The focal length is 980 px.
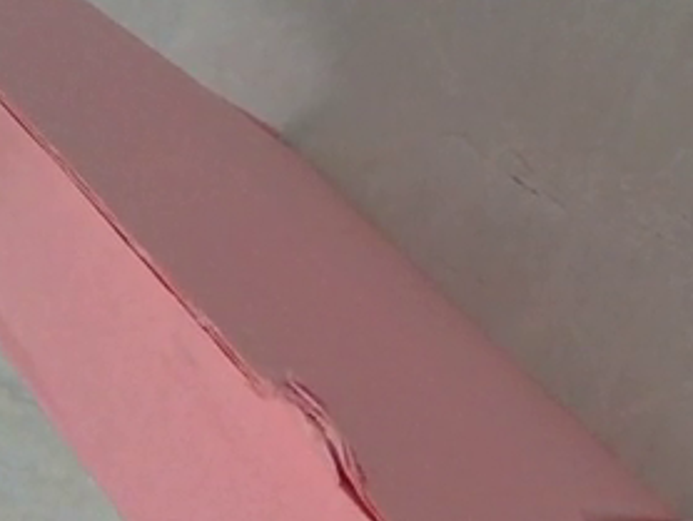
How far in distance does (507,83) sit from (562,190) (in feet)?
0.108

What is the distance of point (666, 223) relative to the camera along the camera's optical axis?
222 mm

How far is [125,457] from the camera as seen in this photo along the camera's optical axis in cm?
14.6

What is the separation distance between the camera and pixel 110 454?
148 mm

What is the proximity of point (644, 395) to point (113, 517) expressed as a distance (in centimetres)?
14.9

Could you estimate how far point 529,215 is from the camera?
238 millimetres

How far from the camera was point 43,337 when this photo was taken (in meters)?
0.158

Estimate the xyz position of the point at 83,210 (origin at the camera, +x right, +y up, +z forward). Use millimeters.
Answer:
(-39, 7, 156)

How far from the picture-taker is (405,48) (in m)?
0.267

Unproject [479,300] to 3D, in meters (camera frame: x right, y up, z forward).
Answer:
(0.033, -0.010, 0.239)

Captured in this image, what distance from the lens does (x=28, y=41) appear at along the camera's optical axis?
14.6 centimetres

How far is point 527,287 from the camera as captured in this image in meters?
0.234

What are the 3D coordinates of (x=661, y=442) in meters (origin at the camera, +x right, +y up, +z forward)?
(0.071, -0.040, 0.210)

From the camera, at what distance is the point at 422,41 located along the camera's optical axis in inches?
10.44
